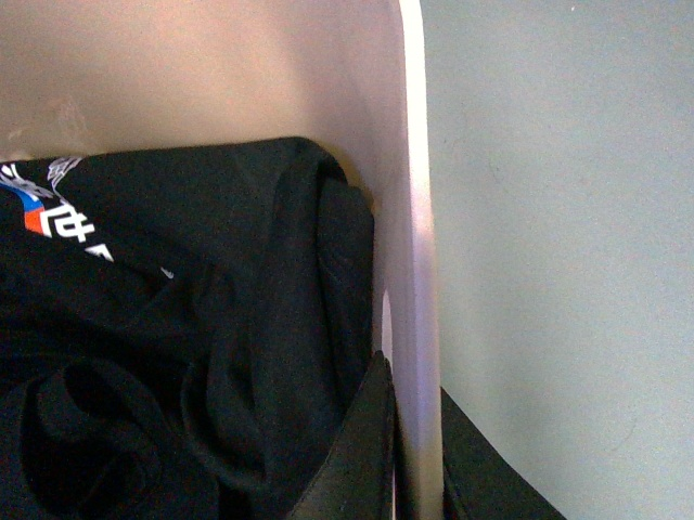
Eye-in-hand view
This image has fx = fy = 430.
the spot at pixel (137, 210) camera depth ... 0.220 m.
the spot at pixel (388, 364) camera depth ... 0.092 m.
the spot at pixel (524, 281) depth ... 0.342 m.
larger camera distance the spot at pixel (130, 348) or the spot at pixel (528, 257) ... The spot at pixel (528, 257).
the spot at pixel (217, 283) ↔ the spot at pixel (524, 281) distance ... 0.239 m.
